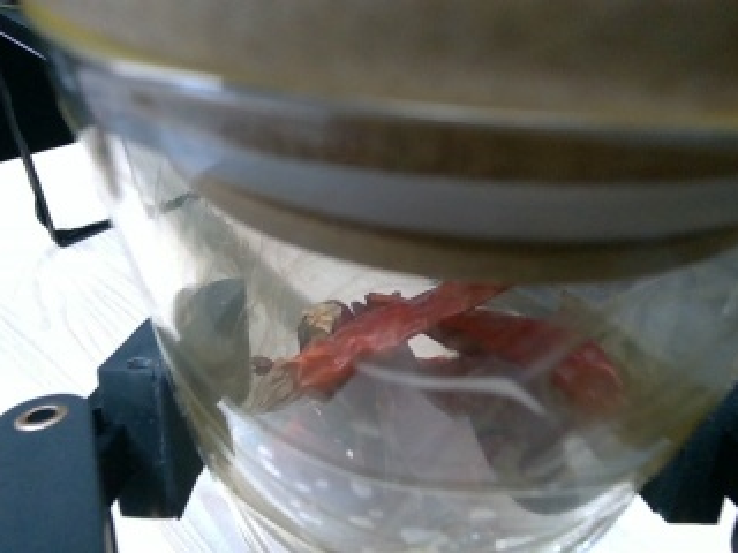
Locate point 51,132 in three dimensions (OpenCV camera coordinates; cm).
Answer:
(-49.2, -22.4, 75.8)

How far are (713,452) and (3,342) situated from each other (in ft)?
1.504

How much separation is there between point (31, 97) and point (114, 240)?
40.4 cm

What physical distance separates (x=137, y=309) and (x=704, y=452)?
433mm

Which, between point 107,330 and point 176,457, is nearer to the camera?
point 176,457

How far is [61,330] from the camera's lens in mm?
400

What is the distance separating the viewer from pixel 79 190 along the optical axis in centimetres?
55.3

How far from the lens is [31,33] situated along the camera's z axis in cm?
30.9

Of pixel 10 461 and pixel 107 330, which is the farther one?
pixel 107 330

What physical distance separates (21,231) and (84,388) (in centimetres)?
22.4

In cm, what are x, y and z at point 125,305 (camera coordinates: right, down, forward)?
(-21.3, 2.5, 43.1)

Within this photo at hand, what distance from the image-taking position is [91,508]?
0.168 feet

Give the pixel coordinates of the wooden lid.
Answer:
[467, 70]

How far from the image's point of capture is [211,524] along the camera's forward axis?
0.303 m

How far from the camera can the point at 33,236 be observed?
1.584ft

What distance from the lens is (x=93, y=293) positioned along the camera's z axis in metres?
0.435

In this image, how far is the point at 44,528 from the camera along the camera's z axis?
0.159ft

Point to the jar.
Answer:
[443, 346]
